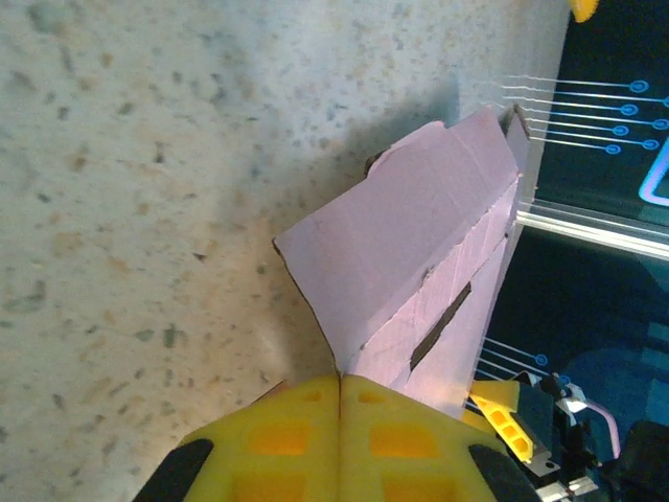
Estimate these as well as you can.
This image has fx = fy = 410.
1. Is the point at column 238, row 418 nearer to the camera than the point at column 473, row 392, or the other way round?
point at column 238, row 418
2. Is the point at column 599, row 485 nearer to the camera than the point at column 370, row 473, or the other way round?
point at column 370, row 473
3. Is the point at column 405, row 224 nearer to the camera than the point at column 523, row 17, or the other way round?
point at column 405, row 224
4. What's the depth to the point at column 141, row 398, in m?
0.076
